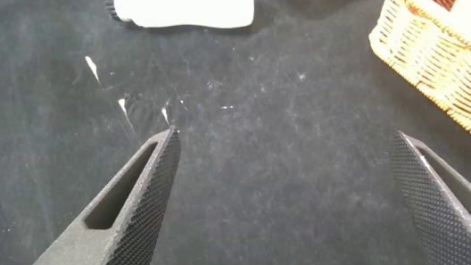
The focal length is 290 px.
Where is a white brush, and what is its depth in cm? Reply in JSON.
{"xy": [189, 8], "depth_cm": 28.3}
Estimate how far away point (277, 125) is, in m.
0.25
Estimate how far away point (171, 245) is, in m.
0.22
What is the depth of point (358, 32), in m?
0.28
